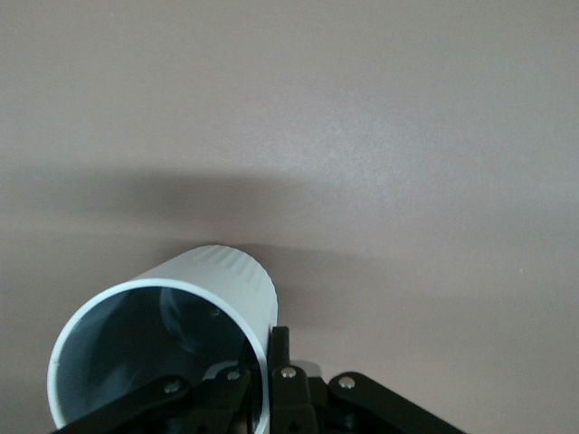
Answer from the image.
real distance point 536,242 to point 540,127 (mm):
79
viewer distance to point 540,127 (mm):
233
estimated depth of point 536,242 (mm):
243
point 203,158 z-depth (mm):
227
point 410,120 depth (from camera) (mm):
229
